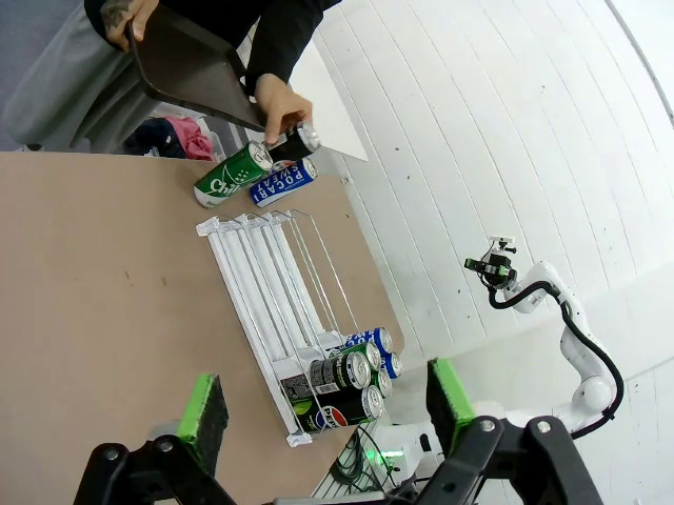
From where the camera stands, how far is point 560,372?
6.094 ft

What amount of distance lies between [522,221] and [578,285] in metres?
0.496

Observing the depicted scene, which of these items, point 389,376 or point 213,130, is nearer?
point 389,376

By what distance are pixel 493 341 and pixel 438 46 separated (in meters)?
1.713

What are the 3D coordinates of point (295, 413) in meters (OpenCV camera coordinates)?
(-0.063, 0.252, 0.575)

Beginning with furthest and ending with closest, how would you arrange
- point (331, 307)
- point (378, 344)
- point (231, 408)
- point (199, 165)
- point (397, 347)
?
point (397, 347) → point (331, 307) → point (378, 344) → point (199, 165) → point (231, 408)

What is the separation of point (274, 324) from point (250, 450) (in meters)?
0.222

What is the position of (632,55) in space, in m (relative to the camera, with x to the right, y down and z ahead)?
(1.775, -1.204, 1.522)

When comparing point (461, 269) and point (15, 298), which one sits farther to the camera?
point (461, 269)

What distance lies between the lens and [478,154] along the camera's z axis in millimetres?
1931

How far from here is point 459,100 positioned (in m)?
1.921

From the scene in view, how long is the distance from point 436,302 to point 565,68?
1.563 metres

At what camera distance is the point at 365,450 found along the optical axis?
99.9 centimetres

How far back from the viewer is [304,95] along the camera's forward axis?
1306 millimetres

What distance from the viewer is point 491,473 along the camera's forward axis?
0.300 feet

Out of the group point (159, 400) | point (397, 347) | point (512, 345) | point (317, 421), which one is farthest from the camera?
point (512, 345)

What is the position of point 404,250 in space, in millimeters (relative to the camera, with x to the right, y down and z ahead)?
(397, -35, 2130)

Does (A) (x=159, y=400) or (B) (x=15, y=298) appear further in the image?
(A) (x=159, y=400)

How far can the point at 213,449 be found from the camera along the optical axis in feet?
0.366

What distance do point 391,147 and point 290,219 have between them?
146.6 centimetres

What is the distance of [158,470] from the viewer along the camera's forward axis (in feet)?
0.282

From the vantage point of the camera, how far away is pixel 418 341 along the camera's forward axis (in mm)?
2161

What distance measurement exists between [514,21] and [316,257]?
6.376 ft
